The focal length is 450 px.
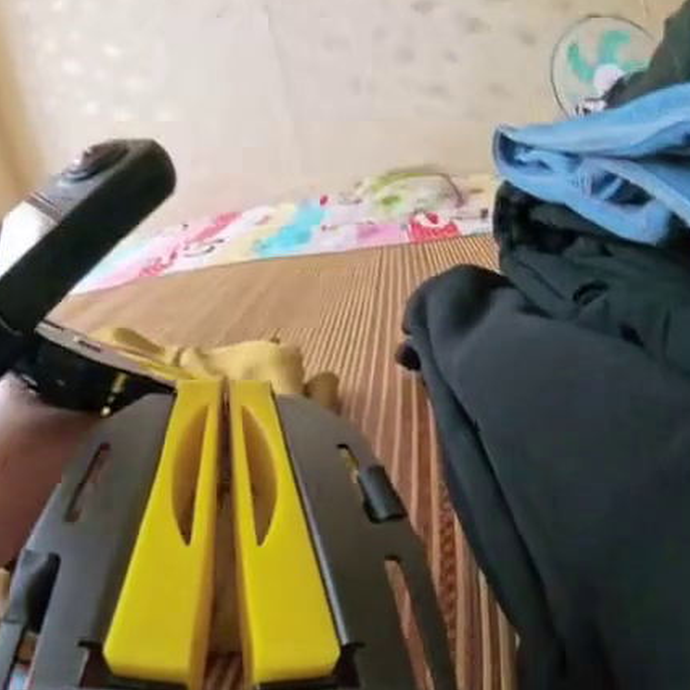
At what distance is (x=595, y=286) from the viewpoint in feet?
0.80

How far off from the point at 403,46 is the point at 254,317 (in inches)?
50.01

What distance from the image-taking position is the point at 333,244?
944 millimetres

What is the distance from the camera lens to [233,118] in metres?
1.54

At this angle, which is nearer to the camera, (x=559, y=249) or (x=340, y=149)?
(x=559, y=249)

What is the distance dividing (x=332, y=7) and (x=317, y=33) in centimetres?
10.8

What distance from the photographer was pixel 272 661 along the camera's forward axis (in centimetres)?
5.4

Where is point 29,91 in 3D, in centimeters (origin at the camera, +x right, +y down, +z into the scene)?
(-132.5, -122.4, 153.3)

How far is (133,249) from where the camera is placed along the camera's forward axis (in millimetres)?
1445

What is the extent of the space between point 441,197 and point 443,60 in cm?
59.4

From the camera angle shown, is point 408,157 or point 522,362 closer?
point 522,362

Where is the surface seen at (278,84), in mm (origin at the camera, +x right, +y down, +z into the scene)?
(-185, -930, 1472)

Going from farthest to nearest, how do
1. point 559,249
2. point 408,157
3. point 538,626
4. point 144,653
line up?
point 408,157 → point 559,249 → point 538,626 → point 144,653

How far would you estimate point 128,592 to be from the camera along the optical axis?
57 mm

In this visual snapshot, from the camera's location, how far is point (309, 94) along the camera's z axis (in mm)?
1476

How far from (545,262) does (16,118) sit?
229.5 centimetres

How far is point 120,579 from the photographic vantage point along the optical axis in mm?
59

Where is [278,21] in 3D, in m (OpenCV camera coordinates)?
(-0.157, -1.142, 1.376)

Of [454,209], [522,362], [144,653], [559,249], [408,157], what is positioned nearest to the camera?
[144,653]

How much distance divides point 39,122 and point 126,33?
598 mm

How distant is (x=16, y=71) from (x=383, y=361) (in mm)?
2224

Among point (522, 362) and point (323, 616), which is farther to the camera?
point (522, 362)

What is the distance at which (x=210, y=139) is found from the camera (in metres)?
1.58
